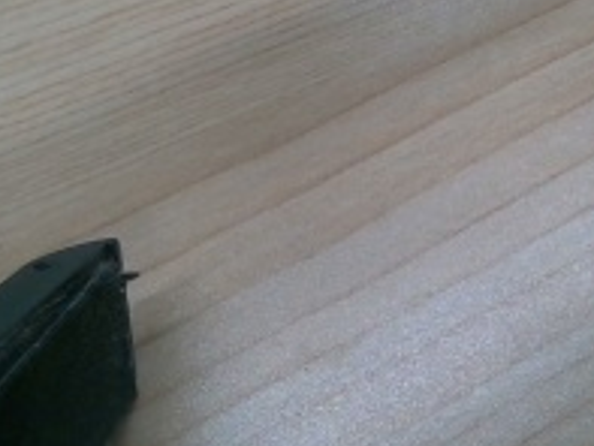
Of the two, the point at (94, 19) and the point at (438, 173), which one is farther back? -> The point at (94, 19).
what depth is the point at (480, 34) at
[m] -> About 0.123 meters.
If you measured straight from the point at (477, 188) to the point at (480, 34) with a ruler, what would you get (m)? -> About 0.034 meters.
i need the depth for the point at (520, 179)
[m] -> About 0.108 meters.
